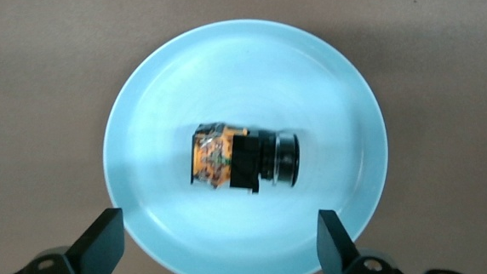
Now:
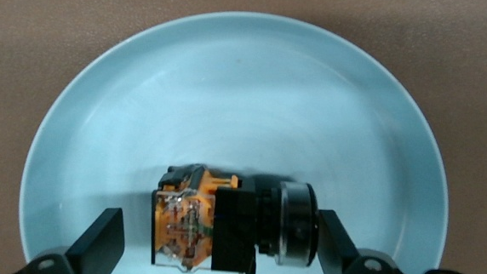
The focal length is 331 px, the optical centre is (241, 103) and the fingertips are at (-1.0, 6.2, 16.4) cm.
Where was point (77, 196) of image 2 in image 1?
[138, 143]
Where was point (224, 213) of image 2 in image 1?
[238, 150]
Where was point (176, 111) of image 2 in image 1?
[205, 86]
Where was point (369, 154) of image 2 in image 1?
[338, 117]
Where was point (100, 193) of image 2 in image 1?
[153, 141]
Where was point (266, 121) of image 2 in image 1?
[266, 93]
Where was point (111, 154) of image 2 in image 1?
[160, 115]
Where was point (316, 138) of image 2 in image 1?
[301, 106]
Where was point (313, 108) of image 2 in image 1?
[300, 86]
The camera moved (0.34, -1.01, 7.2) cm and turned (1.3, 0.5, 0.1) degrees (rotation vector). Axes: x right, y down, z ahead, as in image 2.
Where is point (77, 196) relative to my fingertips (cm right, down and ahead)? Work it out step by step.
In image 1: (138, 143)
Lens distortion: small
Without the rotation = (138, 143) rotated by (-1.3, -0.5, -0.1) degrees = (135, 151)
Disparity in x = 135 - 77 = 58 px
Pixels from centre = 135 - 241 = -106 px
Depth = (focal length * move right - pixels from centre * move ahead) / disparity = (331 * 0.34 - (-106) * 7.2) / 58 = (112.54 - (-763.2)) / 58 = 875.74 / 58 = 15.1 cm
Right of the camera = (x - centre x) * depth / focal length = (77 - 241) * 15.1 / 331 = -7.5 cm
Down from the camera = (y - centre y) * depth / focal length = (196 - 103) * 15.1 / 331 = 4.2 cm
From the fingertips = (right, down, depth) - fingertips = (-7.5, 4.2, 15.1) - (-1.0, 6.2, 16.4) = (-6.5, -2.0, -1.3) cm
Between the fingers? no
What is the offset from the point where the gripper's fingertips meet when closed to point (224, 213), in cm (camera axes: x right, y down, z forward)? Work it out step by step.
In image 1: (238, 150)
Lens distortion: small
Without the rotation = (238, 150) rotated by (-1.3, -0.5, -0.1) degrees = (235, 158)
Disparity in y = 158 - 213 = -55 px
Pixels from centre = 158 - 103 = 55 px
Depth = (focal length * move down - pixels from centre * move ahead) / disparity = (331 * (-1.01) - 55 * 7.2) / (-55) = (-334.31 - 396) / (-55) = -730.31 / (-55) = 13.3 cm
Right of the camera = (x - centre x) * depth / focal length = (224 - 241) * 13.3 / 331 = -0.7 cm
Down from the camera = (y - centre y) * depth / focal length = (213 - 103) * 13.3 / 331 = 4.4 cm
From the fingertips = (right, down, depth) - fingertips = (-0.7, 4.4, 13.3) - (-1.0, 6.2, 16.4) = (0.3, -1.8, -3.1) cm
Between the fingers? no
